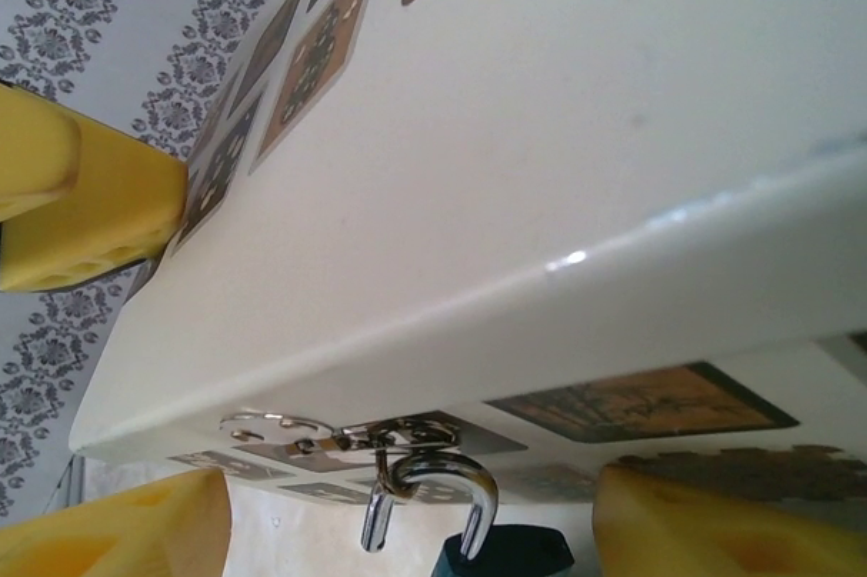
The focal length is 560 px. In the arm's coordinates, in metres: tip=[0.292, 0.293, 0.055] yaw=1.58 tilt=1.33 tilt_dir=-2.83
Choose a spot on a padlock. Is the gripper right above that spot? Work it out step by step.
Padlock: at (503, 572)
Spot straight below the gripper: (414, 496)
Error right in the picture ≈ -0.002 m
Error up in the picture ≈ -0.008 m
Picture right, in the arm's axes = (cos(yaw), sin(yaw)) = (cos(1.58), sin(1.58)) = (-0.009, 1.000)
Picture up, in the arm's axes = (-sin(yaw), cos(yaw)) = (-1.000, -0.009)
Move = error right · picture right + error up · picture up = -0.002 · (-0.009, 1.000) + (-0.008) · (-1.000, -0.009) = (0.008, -0.002) m
Goal = tip + move = (0.292, 0.293) + (0.008, -0.002) = (0.300, 0.291) m
Length of the move = √(0.008² + (-0.002)²) = 0.008 m
Lined up (within 0.02 m)? 0.008 < 0.02, so yes
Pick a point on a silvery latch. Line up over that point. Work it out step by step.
Silvery latch: at (332, 436)
Spot straight below the gripper: (414, 496)
Error right in the picture ≈ 0.004 m
Error up in the picture ≈ 0.003 m
Picture right, in the arm's axes = (cos(yaw), sin(yaw)) = (cos(1.58), sin(1.58)) = (-0.009, 1.000)
Picture up, in the arm's axes = (-sin(yaw), cos(yaw)) = (-1.000, -0.009)
Move = error right · picture right + error up · picture up = 0.004 · (-0.009, 1.000) + 0.003 · (-1.000, -0.009) = (-0.003, 0.004) m
Goal = tip + move = (0.292, 0.293) + (-0.003, 0.004) = (0.289, 0.297) m
Length of the move = √((-0.003)² + 0.004²) = 0.005 m
Lined up before the move (within 0.02 m)? 0.005 < 0.02, so yes
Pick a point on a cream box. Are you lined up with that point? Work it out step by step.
Cream box: at (524, 150)
Spot straight below the gripper: (414, 496)
Error right in the picture ≈ 0.057 m
Error up in the picture ≈ -0.001 m
Picture right, in the arm's axes = (cos(yaw), sin(yaw)) = (cos(1.58), sin(1.58)) = (-0.009, 1.000)
Picture up, in the arm's axes = (-sin(yaw), cos(yaw)) = (-1.000, -0.009)
Move = error right · picture right + error up · picture up = 0.057 · (-0.009, 1.000) + (-0.001) · (-1.000, -0.009) = (0.000, 0.057) m
Goal = tip + move = (0.292, 0.293) + (0.000, 0.057) = (0.292, 0.350) m
Length of the move = √(0.000² + 0.057²) = 0.057 m
Lined up (within 0.02 m)? 0.057 ≥ 0.02, so no
